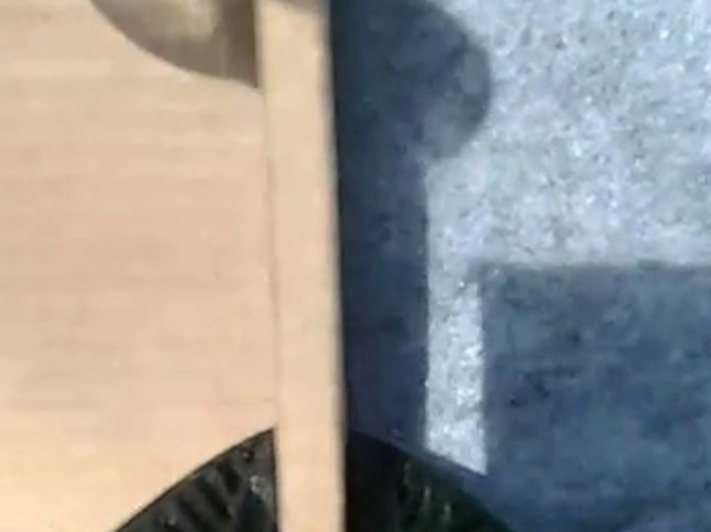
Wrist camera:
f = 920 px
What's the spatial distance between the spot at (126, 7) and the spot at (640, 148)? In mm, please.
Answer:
65 mm
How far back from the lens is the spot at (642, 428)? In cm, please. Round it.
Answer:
12 cm
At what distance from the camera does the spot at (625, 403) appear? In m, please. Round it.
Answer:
0.12 m
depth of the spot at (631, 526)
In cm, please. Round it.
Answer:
13 cm
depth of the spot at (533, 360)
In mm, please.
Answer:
123 mm
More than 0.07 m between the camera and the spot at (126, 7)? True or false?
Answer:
True
